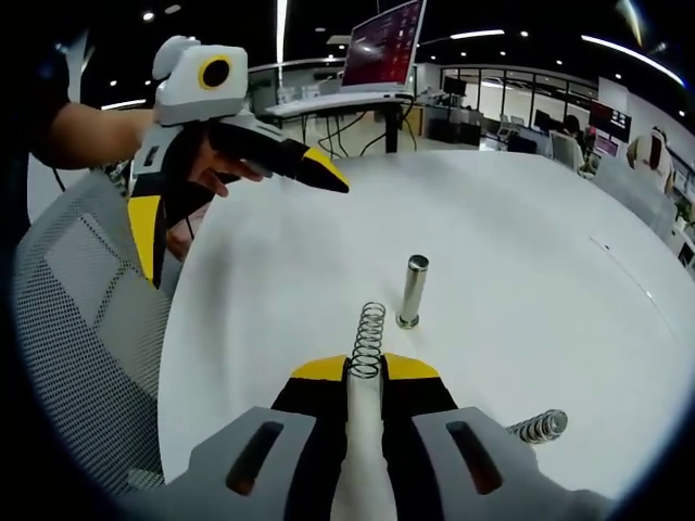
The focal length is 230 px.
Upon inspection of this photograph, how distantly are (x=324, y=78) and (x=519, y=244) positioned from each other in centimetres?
588.6

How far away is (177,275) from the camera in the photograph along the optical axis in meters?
0.21

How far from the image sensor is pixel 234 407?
0.355 feet

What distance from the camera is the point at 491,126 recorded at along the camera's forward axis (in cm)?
426.2

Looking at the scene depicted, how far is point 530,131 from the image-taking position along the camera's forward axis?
309.4 cm

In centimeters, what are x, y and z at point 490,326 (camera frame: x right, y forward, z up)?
(10.3, 15.1, -5.4)

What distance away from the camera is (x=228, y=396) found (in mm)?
114

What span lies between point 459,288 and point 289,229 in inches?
7.85

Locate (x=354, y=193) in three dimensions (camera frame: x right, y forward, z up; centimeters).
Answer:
(-0.3, 34.2, 9.4)

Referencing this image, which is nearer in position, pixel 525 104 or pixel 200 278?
pixel 200 278

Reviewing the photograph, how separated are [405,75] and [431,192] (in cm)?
24.0

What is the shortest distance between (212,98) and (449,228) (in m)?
0.28

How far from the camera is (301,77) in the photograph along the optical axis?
414.3 cm

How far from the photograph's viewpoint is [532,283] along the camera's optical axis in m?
0.18

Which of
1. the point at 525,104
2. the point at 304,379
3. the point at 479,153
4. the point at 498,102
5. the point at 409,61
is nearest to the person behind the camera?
the point at 304,379

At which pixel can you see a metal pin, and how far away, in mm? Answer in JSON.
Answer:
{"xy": [412, 291], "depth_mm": 137}

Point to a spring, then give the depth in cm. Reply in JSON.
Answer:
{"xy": [369, 323], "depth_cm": 16.2}

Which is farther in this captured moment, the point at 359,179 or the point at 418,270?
the point at 359,179

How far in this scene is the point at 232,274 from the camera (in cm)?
21.0
